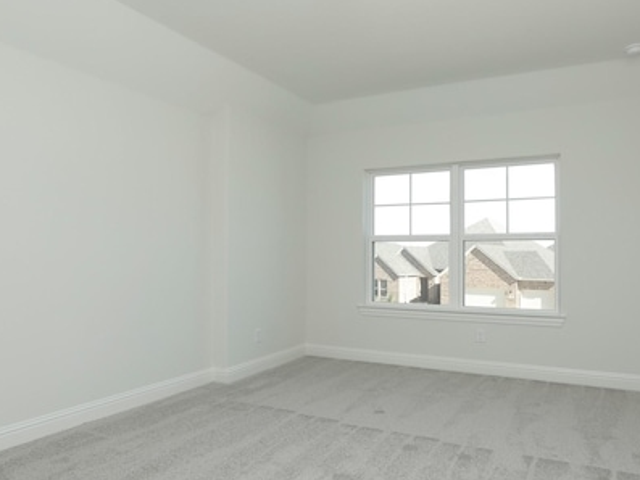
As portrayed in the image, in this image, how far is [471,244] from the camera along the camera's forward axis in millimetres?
4344

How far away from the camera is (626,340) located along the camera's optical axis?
3.53 meters

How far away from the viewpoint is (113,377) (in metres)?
3.36

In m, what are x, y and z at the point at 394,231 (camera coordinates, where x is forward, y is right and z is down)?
(4.79, 0.81, -0.09)

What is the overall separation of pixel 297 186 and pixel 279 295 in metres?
1.21

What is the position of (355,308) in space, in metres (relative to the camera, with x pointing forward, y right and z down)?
(4.84, 0.40, 0.73)

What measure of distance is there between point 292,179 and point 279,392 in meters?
2.24

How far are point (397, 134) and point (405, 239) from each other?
42.4 inches

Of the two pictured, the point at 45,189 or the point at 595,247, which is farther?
the point at 595,247

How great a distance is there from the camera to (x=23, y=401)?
9.36 feet

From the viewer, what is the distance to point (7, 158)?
111 inches

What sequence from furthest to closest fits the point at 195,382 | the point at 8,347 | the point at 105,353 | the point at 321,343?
1. the point at 321,343
2. the point at 195,382
3. the point at 105,353
4. the point at 8,347

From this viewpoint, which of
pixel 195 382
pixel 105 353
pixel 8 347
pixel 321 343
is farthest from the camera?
pixel 321 343

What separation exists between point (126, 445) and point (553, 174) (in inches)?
153

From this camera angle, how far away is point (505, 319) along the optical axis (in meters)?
4.01

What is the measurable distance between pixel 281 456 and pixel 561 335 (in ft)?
8.72

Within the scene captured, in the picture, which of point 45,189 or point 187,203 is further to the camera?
point 187,203

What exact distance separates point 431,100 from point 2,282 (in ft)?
11.5

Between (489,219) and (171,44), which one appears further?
(489,219)

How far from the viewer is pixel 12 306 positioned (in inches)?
111

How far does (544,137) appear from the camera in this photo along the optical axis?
391 centimetres

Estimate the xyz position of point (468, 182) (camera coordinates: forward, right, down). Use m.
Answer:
(4.38, 1.47, -0.56)

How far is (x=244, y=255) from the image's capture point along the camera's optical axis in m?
4.26
